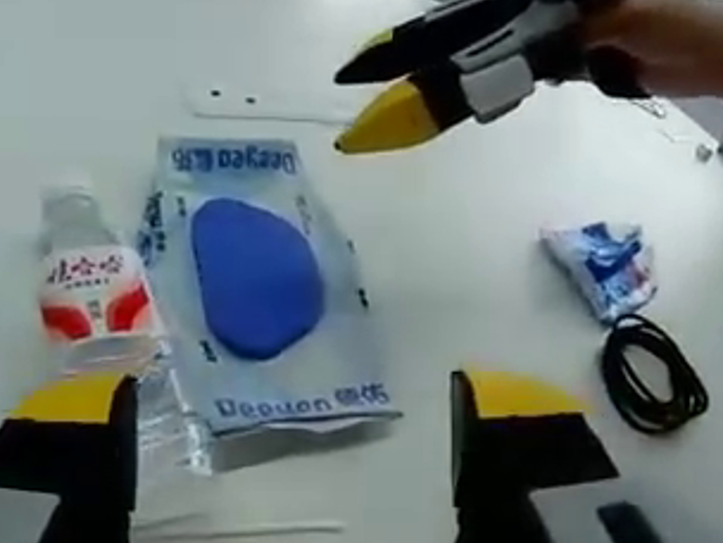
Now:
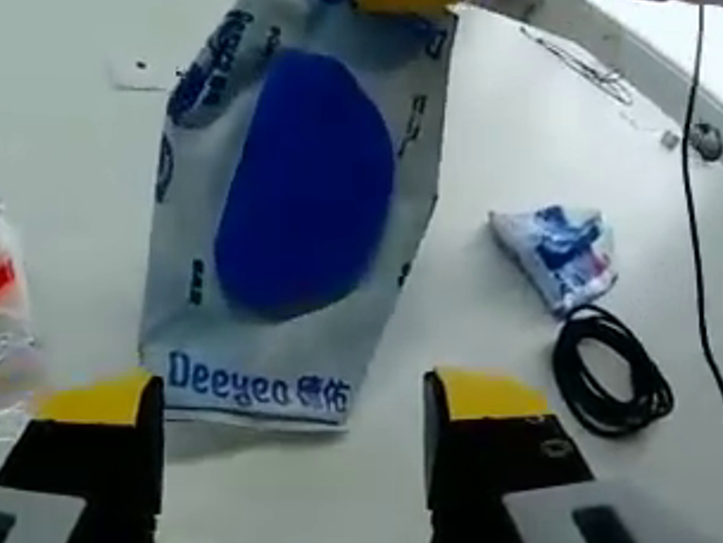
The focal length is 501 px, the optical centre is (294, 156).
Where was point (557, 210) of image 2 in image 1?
[602, 226]
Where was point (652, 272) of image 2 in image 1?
[691, 283]
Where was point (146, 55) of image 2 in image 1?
[218, 84]
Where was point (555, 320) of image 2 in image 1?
[602, 328]
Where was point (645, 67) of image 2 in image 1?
hidden
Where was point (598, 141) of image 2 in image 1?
[636, 157]
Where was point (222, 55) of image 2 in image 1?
moved
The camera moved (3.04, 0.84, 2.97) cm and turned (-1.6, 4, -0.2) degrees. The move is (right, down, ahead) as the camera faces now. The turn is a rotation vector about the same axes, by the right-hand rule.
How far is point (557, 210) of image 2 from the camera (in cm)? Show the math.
Same point in image 1: (602, 226)
Lens distortion: too large to triangulate
Depth by eye: about 45.7 cm
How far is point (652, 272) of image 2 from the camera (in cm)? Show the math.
Same point in image 1: (691, 283)
Lens distortion: too large to triangulate
Depth by eye: about 45.0 cm
